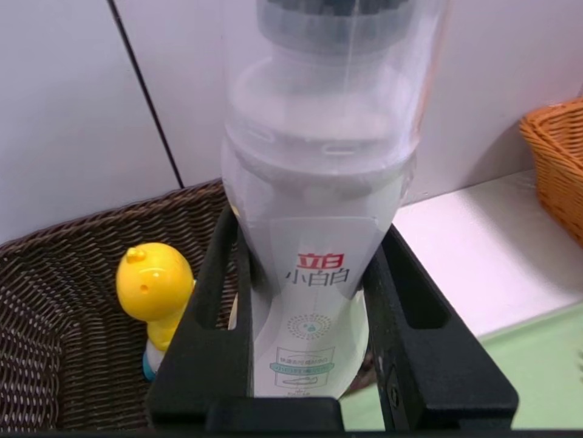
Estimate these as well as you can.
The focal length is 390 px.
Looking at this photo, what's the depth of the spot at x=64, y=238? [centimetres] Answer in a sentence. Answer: In camera coordinates, the spot at x=64, y=238 has a depth of 31.3 centimetres.
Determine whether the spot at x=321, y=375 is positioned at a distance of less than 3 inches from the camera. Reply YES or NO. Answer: NO
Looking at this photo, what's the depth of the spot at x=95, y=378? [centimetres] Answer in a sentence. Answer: From the lens, the spot at x=95, y=378 is about 32.5 centimetres away.
